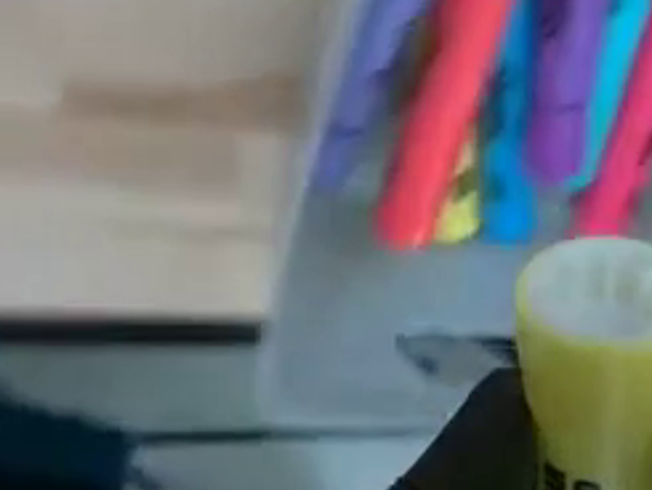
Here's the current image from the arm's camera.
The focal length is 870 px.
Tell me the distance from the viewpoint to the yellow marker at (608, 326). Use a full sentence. The distance from the camera to the yellow marker at (608, 326) is 8 centimeters.
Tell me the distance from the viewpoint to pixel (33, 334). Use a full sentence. The distance from the camera to pixel (33, 334) is 34 centimeters.
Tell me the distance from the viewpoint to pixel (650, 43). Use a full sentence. The distance from the camera to pixel (650, 43) is 22 centimeters.
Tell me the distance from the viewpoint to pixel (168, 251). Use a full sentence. The distance from the camera to pixel (168, 251) is 31 centimeters.
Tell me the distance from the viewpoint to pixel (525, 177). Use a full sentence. The distance from the camera to pixel (525, 177) is 25 centimeters.
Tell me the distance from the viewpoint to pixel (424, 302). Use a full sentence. The distance from the camera to pixel (424, 302) is 27 centimeters.
